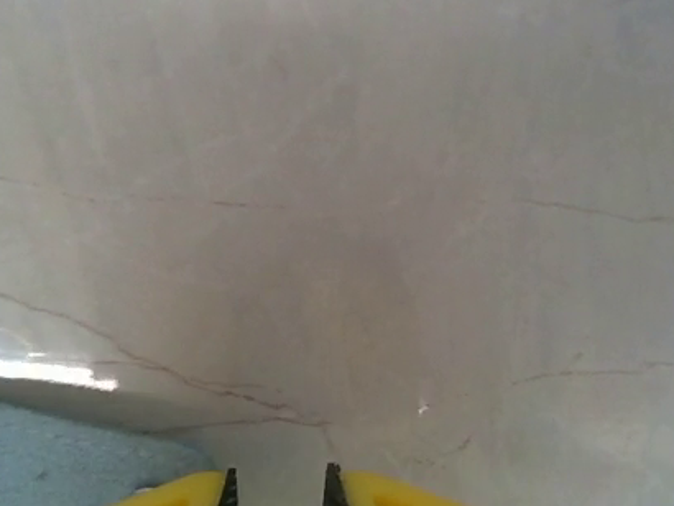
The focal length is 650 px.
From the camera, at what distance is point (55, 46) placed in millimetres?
86

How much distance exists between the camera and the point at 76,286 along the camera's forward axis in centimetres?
9.3

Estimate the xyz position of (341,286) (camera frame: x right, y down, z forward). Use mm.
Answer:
(0, 5, 99)

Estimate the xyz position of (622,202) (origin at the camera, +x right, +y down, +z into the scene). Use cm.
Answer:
(4.2, -0.7, 10.1)

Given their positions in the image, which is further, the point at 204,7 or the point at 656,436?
the point at 656,436

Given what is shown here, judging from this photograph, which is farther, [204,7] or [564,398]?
[564,398]

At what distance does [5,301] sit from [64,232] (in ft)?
0.047

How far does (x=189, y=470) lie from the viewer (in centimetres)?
10.1

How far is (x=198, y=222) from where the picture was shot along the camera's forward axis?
0.307ft

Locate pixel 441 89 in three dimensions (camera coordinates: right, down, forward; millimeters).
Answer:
(15, -23, 94)

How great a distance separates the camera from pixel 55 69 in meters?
0.086

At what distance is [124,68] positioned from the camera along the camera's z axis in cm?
8.8

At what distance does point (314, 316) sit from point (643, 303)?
5.2cm

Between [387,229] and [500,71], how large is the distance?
0.027m

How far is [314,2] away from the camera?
8.9 centimetres

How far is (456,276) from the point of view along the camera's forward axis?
0.330 feet

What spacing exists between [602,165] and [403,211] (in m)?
0.030

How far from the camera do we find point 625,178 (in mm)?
101

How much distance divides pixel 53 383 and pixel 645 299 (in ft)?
0.306
